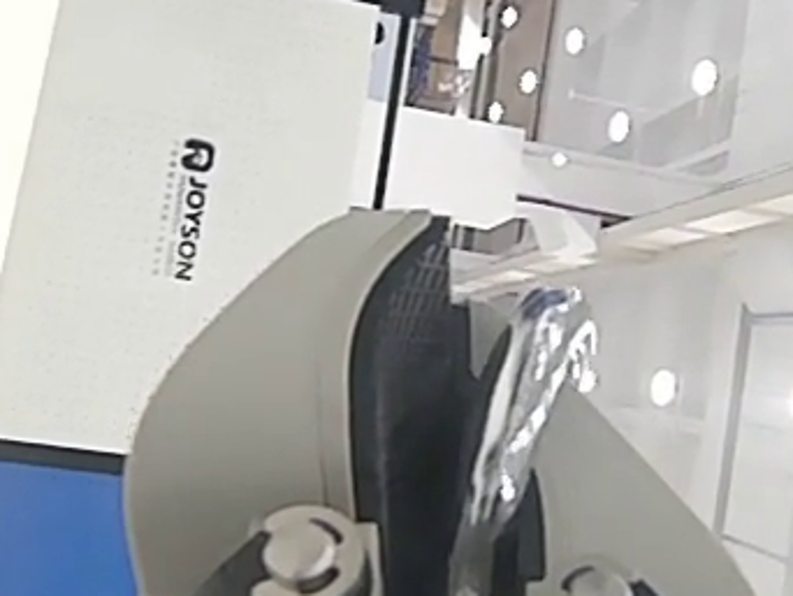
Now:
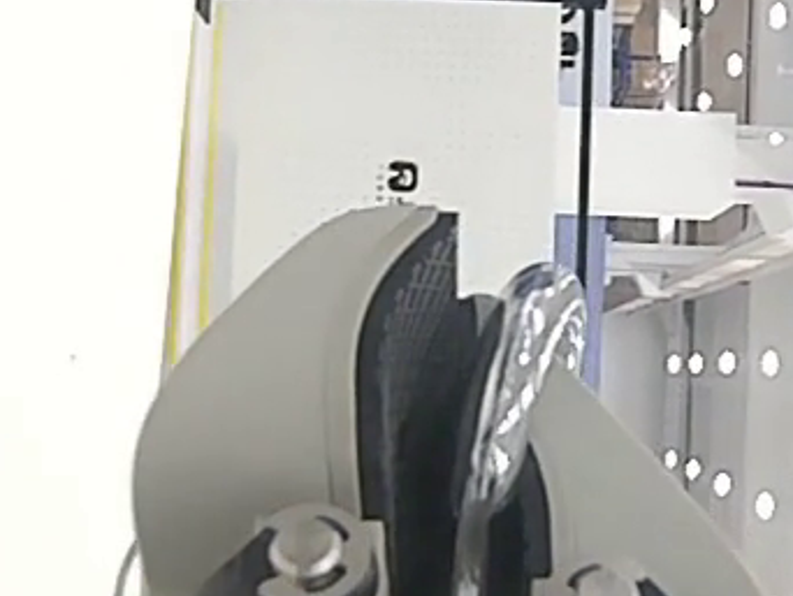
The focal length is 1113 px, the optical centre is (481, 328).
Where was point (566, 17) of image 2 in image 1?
[383, 19]
